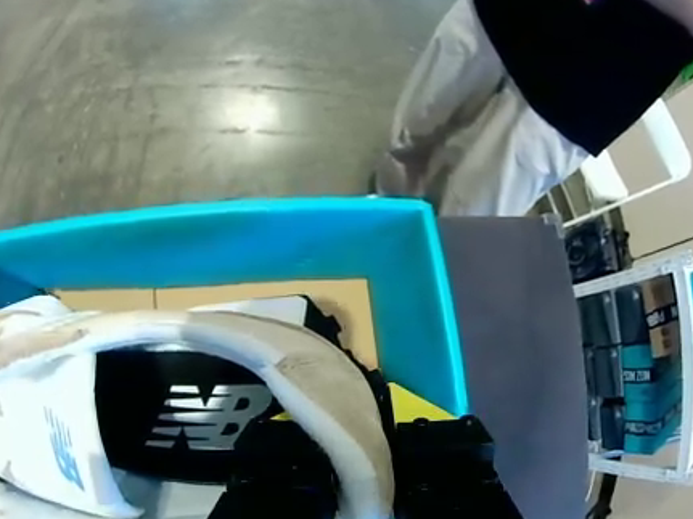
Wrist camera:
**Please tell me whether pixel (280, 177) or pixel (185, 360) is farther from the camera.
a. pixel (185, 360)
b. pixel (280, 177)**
b

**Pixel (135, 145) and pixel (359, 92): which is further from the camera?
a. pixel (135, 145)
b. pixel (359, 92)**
b

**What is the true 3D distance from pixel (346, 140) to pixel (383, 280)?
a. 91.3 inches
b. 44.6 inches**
b

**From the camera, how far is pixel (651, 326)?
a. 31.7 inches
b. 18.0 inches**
a

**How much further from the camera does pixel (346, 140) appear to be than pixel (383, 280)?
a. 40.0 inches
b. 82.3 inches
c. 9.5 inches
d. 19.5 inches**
a

